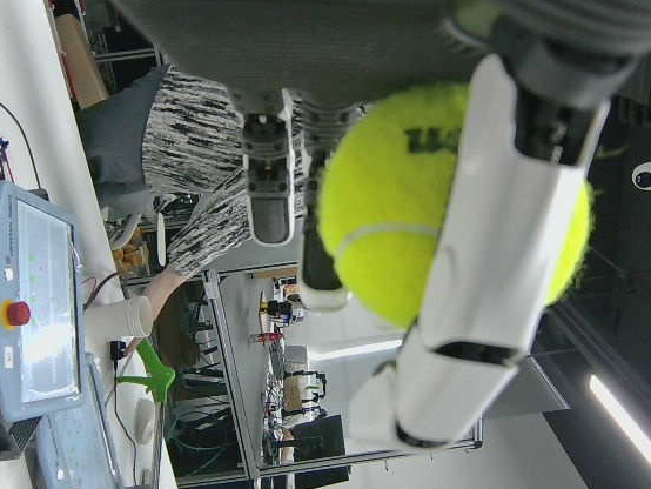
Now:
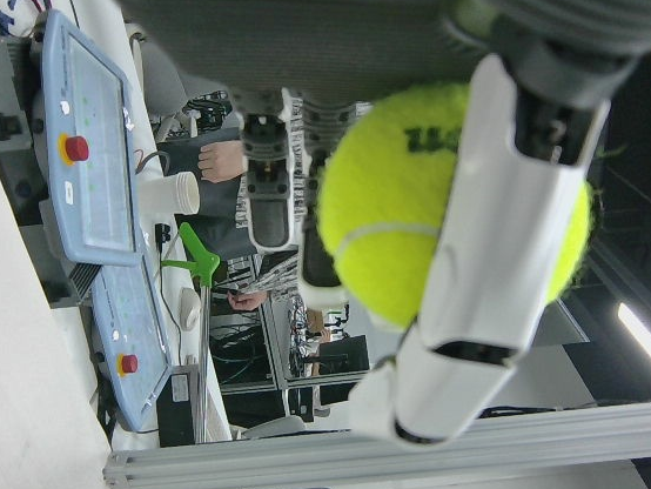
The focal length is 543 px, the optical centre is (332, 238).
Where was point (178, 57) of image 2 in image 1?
on the gripper
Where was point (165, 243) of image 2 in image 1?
[120, 360]
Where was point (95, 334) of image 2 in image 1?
[39, 475]
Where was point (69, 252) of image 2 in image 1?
[7, 414]
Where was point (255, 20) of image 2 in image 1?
on the gripper
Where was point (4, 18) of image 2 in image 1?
out of view
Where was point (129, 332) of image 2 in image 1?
[76, 465]
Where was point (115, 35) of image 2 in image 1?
[74, 167]
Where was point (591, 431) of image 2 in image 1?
out of view
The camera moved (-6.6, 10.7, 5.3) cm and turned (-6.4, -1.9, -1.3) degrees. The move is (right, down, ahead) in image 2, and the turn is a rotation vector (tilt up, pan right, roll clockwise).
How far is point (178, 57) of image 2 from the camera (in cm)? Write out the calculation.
In image 1: it moves with the camera, so can't triangulate
Depth by eye ≈ 9.1 cm
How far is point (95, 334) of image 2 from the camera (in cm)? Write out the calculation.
In image 1: (39, 475)
Lens distortion: small
Without the rotation = (39, 475) rotated by (6.4, 1.9, 1.3) degrees = (69, 397)
Shift in y = 397 − 334 = 63 px
Pixels from centre = 397 − 238 = 159 px
Depth = (focal length × move down − pixels from centre × move ahead) ÷ shift = (543 × 10.7 − 159 × 5.3) ÷ 63 = (5810.1 − 842.7) ÷ 63 = 4967.4 ÷ 63 = 78.8 cm
